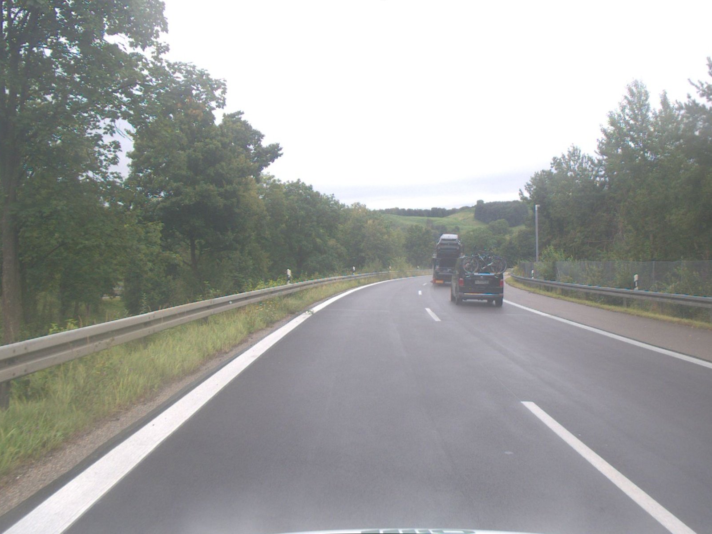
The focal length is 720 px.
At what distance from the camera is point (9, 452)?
5.36 metres

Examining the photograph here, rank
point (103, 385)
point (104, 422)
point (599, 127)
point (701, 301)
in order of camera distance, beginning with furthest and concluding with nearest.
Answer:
point (599, 127), point (701, 301), point (103, 385), point (104, 422)

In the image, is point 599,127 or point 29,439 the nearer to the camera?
point 29,439

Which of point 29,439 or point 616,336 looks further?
point 616,336

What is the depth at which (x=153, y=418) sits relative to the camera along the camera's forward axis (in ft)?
23.8

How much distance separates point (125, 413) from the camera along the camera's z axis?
7.31m

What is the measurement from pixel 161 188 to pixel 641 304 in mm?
19385

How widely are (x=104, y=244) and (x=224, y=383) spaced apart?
8739mm

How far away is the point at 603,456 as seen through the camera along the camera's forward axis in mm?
6022

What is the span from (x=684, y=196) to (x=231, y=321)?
20.8m

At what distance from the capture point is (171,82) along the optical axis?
16.6m

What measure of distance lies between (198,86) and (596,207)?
4258 cm

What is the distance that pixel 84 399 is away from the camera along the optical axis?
272 inches

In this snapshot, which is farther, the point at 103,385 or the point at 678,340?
the point at 678,340

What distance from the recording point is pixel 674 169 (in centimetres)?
3193

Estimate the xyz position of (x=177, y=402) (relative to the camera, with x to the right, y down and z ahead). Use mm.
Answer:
(-2006, 1451, 8167)

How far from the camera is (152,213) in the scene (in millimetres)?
28541

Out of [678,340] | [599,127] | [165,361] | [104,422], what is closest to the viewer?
[104,422]

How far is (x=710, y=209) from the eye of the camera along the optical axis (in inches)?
1137

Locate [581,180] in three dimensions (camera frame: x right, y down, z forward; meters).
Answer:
(17.19, -6.25, 54.14)

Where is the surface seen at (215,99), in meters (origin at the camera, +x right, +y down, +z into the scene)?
(-3.29, -3.73, 16.88)

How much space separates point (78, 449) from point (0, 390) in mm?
933

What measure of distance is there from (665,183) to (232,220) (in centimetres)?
1904
